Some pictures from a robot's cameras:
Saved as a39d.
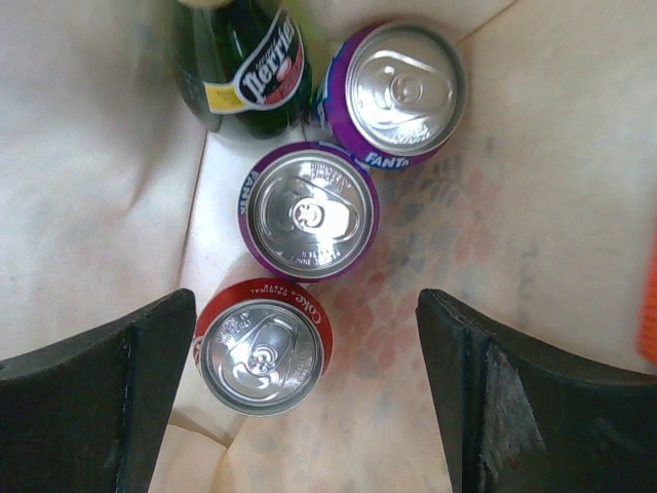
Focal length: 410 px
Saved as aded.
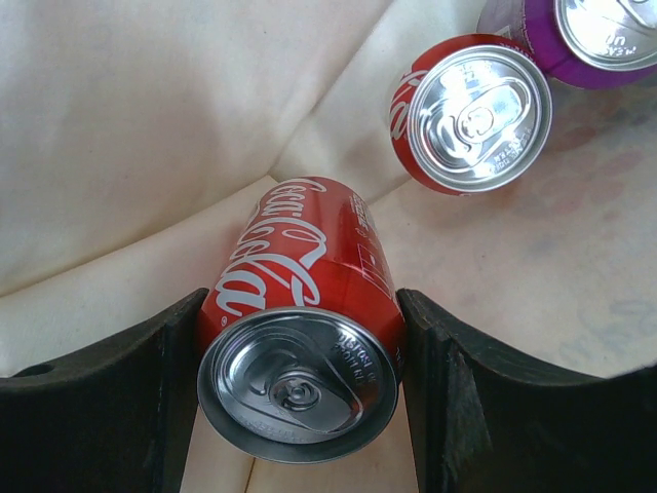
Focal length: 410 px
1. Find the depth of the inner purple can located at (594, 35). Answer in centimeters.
Roughly 14.2cm
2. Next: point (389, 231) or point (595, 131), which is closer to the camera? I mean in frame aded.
Point (595, 131)
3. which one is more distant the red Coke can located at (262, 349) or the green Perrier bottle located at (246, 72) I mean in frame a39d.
The red Coke can
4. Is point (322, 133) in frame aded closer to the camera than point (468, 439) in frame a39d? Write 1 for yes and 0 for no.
0
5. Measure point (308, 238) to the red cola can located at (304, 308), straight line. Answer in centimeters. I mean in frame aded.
Roughly 3.0cm
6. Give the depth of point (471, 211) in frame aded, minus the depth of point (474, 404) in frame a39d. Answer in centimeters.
12.6cm
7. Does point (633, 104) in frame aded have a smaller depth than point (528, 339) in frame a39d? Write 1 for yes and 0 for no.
0
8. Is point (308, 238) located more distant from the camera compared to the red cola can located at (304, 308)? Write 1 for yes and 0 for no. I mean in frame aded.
1
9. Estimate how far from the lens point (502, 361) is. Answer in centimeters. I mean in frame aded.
Roughly 8.0cm
